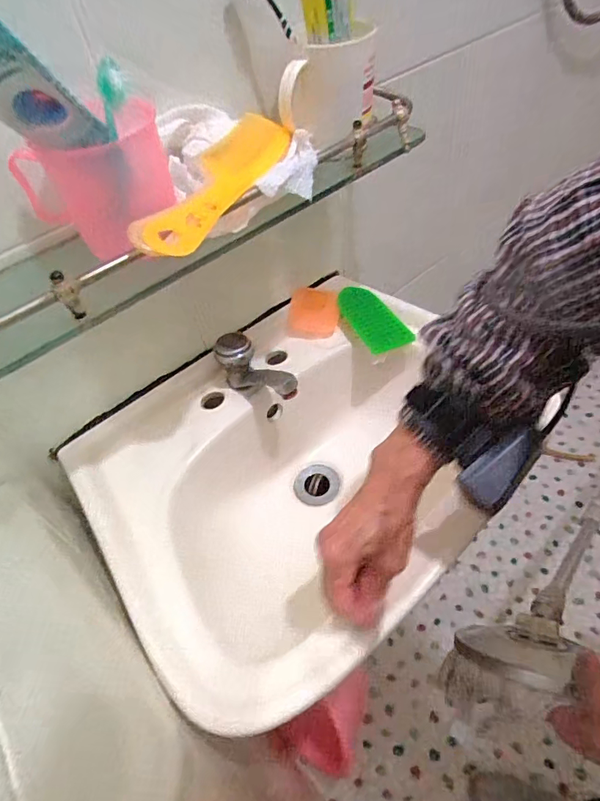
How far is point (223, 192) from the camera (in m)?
0.37
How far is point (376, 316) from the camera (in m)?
0.58
